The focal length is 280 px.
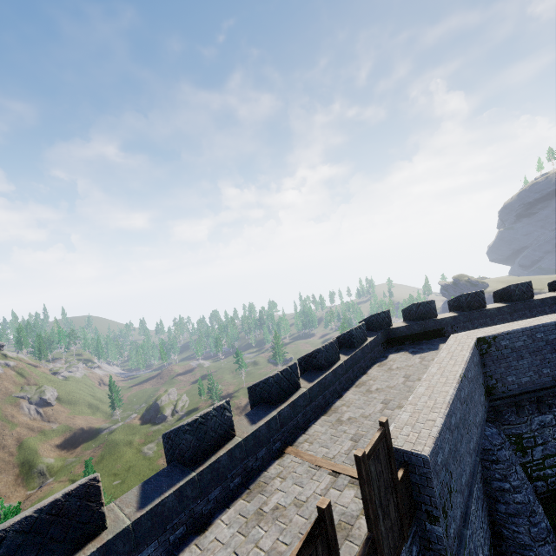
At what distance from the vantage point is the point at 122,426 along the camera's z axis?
238 ft

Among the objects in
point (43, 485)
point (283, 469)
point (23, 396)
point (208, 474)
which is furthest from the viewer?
point (23, 396)

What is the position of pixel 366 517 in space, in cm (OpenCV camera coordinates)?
(136, 368, 427)

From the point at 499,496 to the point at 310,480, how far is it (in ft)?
30.9

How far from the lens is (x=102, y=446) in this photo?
2564 inches

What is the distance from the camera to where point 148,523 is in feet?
16.9

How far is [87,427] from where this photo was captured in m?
74.2

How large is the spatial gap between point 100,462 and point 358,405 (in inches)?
2912

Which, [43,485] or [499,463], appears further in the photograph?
[43,485]

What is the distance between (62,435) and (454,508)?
93.0 meters

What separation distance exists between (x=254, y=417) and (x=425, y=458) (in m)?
4.43

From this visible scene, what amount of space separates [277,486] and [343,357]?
241 inches

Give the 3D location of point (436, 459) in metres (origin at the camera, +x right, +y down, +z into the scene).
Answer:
(3.22, 3.68, 5.64)

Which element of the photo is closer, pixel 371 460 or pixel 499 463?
pixel 371 460

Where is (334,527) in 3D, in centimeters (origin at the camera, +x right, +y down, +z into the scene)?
(70, 314, 349)

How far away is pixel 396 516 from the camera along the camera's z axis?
195 inches

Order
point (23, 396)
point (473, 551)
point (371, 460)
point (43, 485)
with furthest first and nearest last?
point (23, 396) → point (43, 485) → point (473, 551) → point (371, 460)

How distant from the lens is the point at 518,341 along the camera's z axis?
11531 mm

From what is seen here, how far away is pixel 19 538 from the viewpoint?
4.11 meters

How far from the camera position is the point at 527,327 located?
11594 millimetres

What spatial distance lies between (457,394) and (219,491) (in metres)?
6.61

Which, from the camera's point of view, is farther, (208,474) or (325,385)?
(325,385)

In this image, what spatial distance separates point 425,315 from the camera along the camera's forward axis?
51.6 feet
